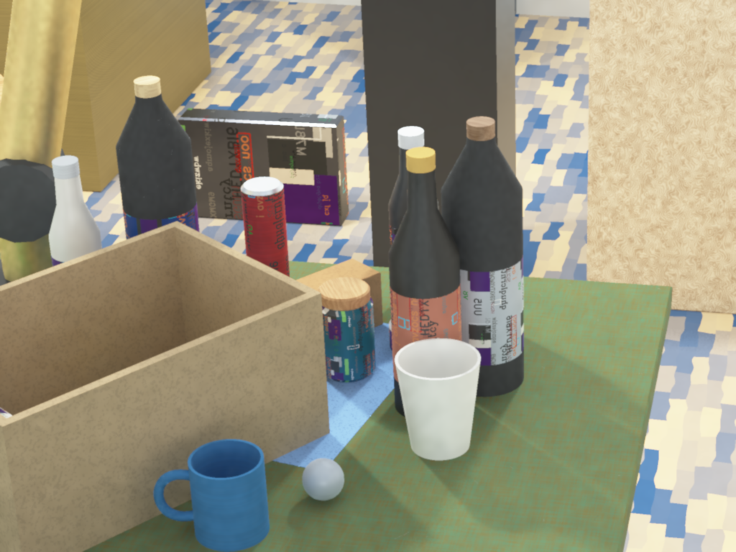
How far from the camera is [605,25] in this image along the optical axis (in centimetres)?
322.8

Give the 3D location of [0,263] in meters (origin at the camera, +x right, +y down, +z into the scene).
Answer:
(-0.469, -0.016, 2.277)

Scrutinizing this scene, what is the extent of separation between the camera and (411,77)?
132.33 inches

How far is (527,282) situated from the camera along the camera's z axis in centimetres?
224.1

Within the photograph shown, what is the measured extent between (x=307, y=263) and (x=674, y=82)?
3.845 feet

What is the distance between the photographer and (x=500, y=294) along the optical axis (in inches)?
76.26

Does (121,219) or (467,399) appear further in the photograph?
(121,219)

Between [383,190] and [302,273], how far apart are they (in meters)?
1.204

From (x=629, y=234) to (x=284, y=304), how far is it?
1667 millimetres

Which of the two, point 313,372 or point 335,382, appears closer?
point 313,372

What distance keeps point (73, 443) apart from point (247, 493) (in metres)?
0.173

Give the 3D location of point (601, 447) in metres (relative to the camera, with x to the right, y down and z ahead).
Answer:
(0.246, 0.181, 1.885)

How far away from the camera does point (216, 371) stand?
1797mm

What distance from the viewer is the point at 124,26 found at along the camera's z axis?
4159 mm

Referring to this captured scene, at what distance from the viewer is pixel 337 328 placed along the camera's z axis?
1996mm

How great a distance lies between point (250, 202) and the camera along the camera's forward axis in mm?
2204
